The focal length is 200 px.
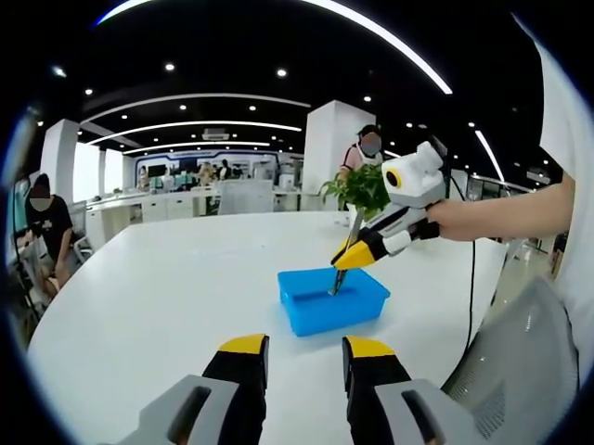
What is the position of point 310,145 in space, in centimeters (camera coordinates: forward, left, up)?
(344.9, -4.1, 184.9)

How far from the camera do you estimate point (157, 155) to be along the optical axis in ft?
12.923

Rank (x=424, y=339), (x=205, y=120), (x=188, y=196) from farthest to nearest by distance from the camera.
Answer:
(x=205, y=120), (x=188, y=196), (x=424, y=339)

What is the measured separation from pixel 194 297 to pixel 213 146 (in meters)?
5.343

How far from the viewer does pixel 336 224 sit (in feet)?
3.310

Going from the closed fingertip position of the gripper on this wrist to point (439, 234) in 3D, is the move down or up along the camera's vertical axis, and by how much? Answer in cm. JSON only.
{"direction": "up", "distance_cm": 6.9}

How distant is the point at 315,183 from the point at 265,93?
2.034 m

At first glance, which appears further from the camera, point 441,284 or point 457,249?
point 457,249

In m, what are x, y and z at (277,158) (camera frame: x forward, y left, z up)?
(4.628, 0.772, 2.115)

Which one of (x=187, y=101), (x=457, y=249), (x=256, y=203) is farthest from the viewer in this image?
(x=187, y=101)

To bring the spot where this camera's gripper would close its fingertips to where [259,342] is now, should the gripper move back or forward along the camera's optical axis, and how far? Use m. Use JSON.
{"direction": "back", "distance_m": 0.023}

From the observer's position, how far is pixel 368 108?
9.695 feet

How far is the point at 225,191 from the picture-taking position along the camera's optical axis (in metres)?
1.579

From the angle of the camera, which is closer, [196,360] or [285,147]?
[196,360]

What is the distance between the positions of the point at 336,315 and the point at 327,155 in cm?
315.8

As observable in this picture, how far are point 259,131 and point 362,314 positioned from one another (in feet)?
17.274

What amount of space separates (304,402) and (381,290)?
22.8cm

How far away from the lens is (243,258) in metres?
0.536

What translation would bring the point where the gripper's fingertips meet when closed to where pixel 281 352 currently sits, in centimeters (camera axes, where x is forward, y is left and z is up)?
(12.5, 4.1, -9.7)

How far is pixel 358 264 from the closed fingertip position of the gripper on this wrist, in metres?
0.136

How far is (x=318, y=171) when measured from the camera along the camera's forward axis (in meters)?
3.255

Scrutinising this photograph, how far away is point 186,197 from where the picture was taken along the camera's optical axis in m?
2.196

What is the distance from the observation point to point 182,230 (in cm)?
75.0

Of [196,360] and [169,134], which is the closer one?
[196,360]

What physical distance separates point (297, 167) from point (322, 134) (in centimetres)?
172.2

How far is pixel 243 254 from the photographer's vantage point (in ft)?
1.848

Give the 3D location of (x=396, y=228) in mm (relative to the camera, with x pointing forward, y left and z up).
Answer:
(222, -108, 15)
